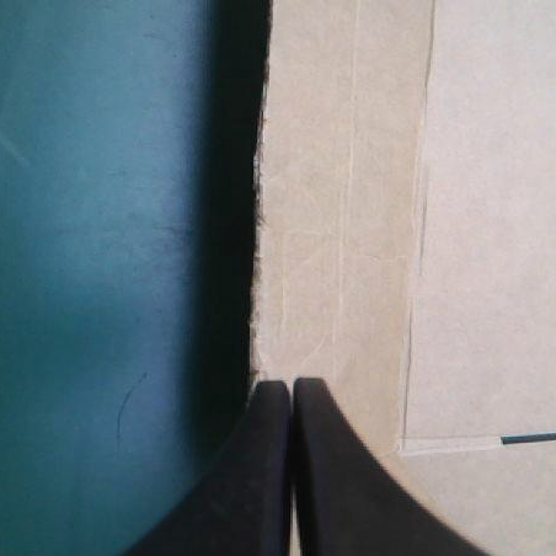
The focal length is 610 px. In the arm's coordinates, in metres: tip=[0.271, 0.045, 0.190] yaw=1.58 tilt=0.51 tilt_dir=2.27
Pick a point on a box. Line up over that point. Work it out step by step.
Box: pixel (512, 246)
Going straight down, the gripper lands at: (169, 341)
Gap right in the picture: about 0.158 m
Gap up in the picture: about 0.029 m
Picture right, in the arm's axes = (cos(yaw), sin(yaw)) = (cos(1.58), sin(1.58)) = (-0.009, 1.000)
Picture up, in the arm's axes = (-sin(yaw), cos(yaw)) = (-1.000, -0.009)
Move = gap right * picture right + gap up * picture up = 0.158 * (-0.009, 1.000) + 0.029 * (-1.000, -0.009) = (-0.030, 0.158) m
New position = tip + move = (0.271, 0.045) + (-0.030, 0.158) = (0.241, 0.203) m
Distance to move = sqrt((-0.030)^2 + 0.158^2) = 0.161 m
Lined up before moving (within 0.02 m)? 0.161 >= 0.02, so no
